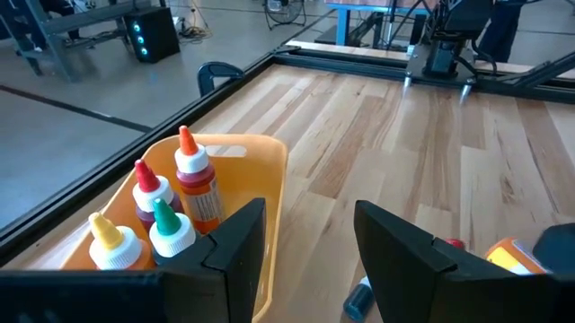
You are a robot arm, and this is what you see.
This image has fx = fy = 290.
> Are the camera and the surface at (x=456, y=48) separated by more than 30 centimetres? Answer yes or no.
Yes
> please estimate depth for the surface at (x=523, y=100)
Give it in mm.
Looks like 524 millimetres.
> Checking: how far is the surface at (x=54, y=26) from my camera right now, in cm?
283.0 centimetres from the camera.
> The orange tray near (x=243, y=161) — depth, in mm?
Around 330 millimetres.
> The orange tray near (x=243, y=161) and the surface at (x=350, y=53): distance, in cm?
Estimated: 52.3 centimetres.
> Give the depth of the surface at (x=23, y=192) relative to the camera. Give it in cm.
It's roughly 172.0 centimetres from the lens.
